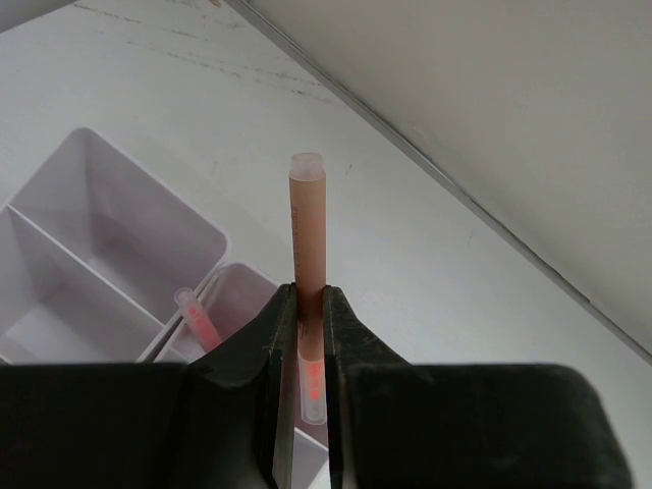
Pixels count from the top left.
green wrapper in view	No
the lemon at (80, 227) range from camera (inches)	Not in this picture
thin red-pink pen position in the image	(308, 224)
